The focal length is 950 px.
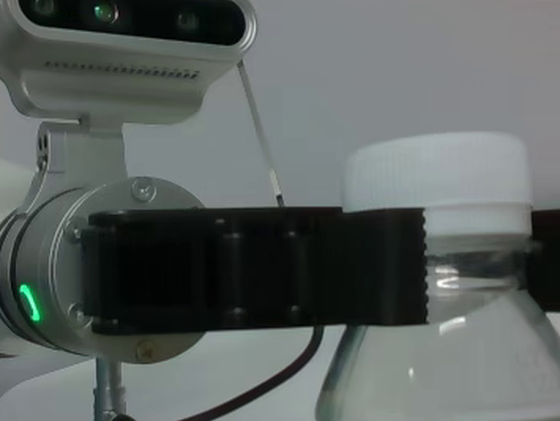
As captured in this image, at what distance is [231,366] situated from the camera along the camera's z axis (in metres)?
0.633

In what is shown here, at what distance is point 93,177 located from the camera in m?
0.302

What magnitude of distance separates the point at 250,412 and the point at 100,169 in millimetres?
303

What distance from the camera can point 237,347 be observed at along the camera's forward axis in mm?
655

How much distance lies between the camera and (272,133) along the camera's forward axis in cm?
69.6

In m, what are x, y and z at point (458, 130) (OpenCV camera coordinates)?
(0.128, -0.058, 0.707)

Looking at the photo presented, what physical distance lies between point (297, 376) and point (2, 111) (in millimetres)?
267

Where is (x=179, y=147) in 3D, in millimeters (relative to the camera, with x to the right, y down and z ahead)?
(-73, -46, 689)

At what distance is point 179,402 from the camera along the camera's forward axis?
23.82 inches

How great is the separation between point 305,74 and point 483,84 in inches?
4.99

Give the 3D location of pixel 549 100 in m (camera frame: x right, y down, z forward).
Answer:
(0.191, -0.078, 0.705)

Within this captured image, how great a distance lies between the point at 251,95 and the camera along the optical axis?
67.5 centimetres

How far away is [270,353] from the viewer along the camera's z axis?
635 millimetres

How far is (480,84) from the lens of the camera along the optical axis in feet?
2.284

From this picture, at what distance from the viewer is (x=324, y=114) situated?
2.274ft
